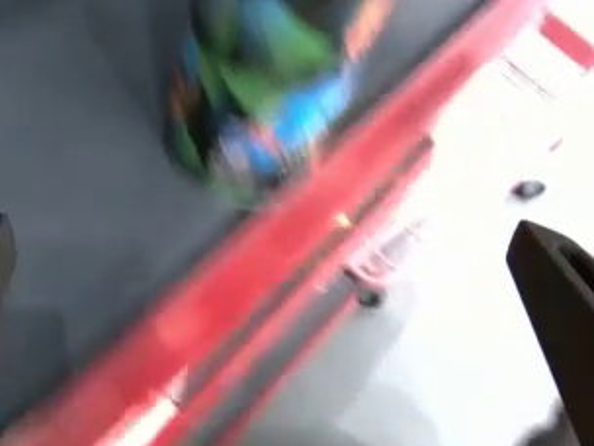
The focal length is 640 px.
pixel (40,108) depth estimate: 10.5 in.
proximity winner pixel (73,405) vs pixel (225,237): Pixel (73,405).
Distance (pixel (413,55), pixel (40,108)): 7.3 in.
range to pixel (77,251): 9.3 in.
